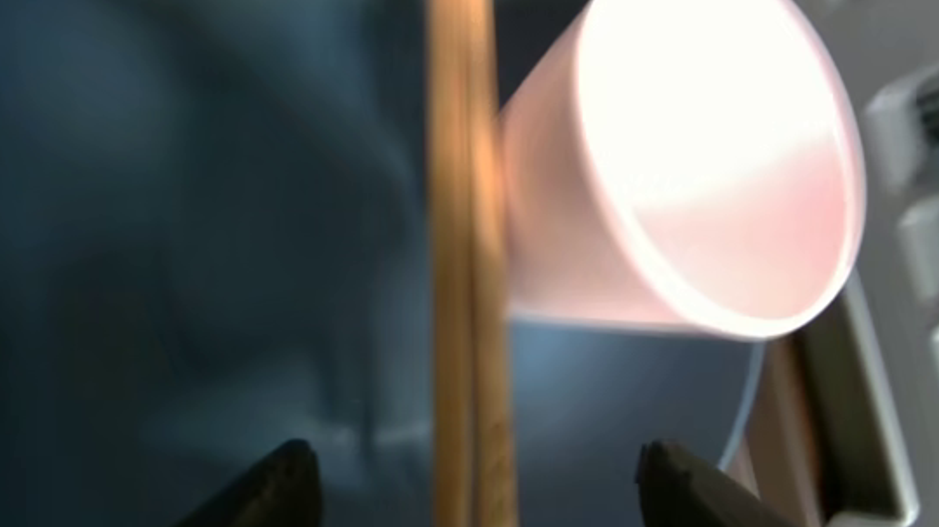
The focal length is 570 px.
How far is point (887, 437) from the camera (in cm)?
20.3
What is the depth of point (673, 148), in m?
0.14
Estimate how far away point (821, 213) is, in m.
0.12
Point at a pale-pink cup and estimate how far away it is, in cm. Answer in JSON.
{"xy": [685, 174], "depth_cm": 14.3}
